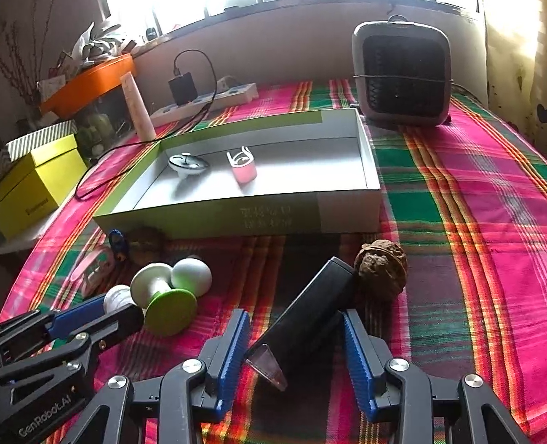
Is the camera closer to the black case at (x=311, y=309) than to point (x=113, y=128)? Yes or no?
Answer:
Yes
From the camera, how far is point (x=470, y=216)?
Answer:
15.3cm
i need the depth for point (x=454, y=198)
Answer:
17.0cm
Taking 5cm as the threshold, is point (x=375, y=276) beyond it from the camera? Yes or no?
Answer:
Yes
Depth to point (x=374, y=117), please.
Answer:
28.6cm
